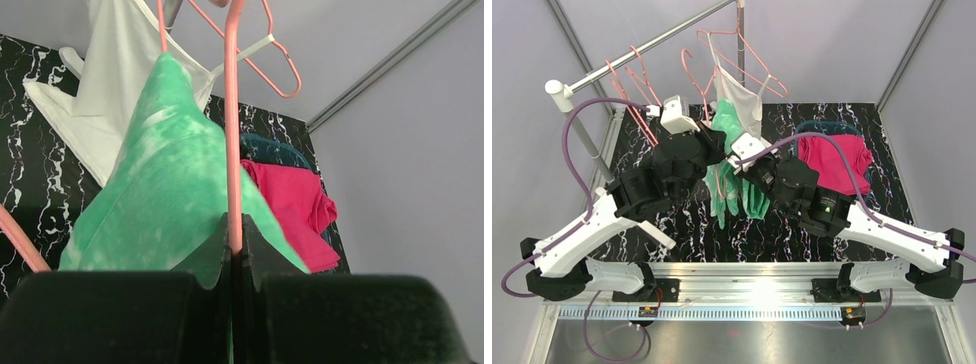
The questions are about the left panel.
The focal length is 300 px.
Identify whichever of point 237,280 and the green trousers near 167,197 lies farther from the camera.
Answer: The green trousers near 167,197
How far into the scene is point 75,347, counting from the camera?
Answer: 2.9 centimeters
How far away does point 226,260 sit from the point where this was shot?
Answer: 8.8 centimeters
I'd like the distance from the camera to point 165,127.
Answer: 19.3 centimeters
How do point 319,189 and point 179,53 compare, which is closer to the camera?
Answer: Point 179,53
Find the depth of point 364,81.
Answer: 85.0 centimeters
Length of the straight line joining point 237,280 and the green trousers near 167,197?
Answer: 9.0 centimeters
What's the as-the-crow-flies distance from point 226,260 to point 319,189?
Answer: 65.8 centimeters
